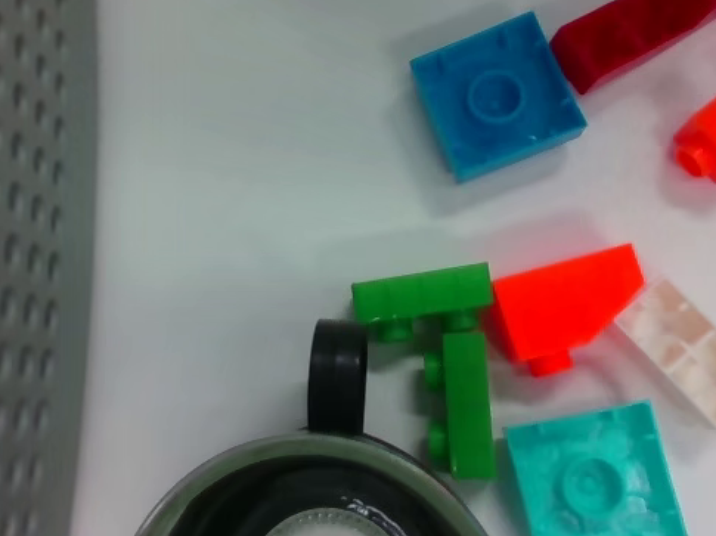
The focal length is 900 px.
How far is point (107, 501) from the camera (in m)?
0.218
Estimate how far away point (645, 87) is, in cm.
22.3
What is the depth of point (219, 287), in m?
0.226
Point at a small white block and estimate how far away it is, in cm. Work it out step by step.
Pixel: (690, 350)
Edges: (666, 376), (715, 327)
Span in pixels = √((715 - 666)² + (376 - 327)²) = 69 px
Real span ≈ 1.5 cm
Depth = focal length · real span / span in pixels = 900 · 1.5 / 69 = 19.6 cm
